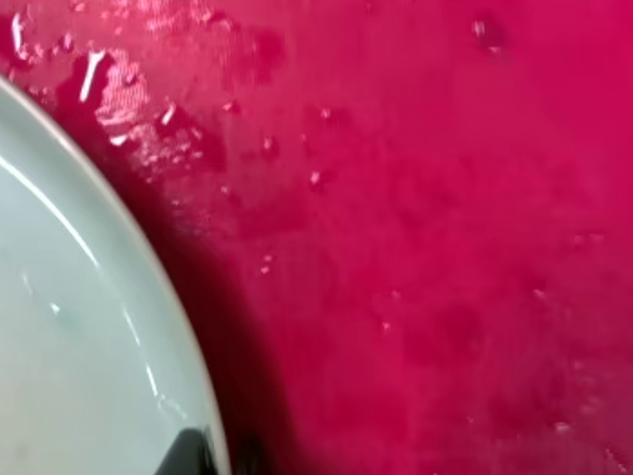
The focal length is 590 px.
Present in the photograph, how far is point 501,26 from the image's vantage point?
0.316 ft

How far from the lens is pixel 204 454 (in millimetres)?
82

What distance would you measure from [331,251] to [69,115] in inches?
1.99

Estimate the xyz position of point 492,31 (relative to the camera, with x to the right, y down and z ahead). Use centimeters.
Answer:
(2.7, -3.2, 9.6)

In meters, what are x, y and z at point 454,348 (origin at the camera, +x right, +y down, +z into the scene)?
(0.021, 0.018, 0.098)

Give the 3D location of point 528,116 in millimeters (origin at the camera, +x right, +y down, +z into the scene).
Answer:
(32, -19, 97)

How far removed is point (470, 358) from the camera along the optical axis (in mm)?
98

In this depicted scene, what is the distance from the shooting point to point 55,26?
0.096 m

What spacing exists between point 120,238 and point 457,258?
54mm

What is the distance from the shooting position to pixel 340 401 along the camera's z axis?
9.9cm

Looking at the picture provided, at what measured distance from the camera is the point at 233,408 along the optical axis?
0.099m

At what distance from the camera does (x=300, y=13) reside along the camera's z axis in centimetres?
9.6

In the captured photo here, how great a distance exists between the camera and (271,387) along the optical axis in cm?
9.9

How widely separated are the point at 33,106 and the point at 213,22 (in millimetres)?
33

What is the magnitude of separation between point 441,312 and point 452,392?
0.043 ft

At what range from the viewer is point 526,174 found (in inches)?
3.83
